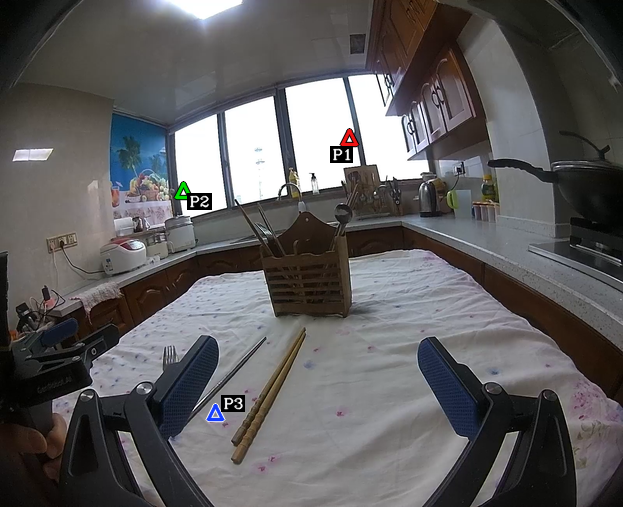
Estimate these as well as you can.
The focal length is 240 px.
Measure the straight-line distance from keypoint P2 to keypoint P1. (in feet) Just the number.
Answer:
6
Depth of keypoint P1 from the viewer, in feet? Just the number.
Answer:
6
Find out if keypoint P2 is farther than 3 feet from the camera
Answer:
Yes.
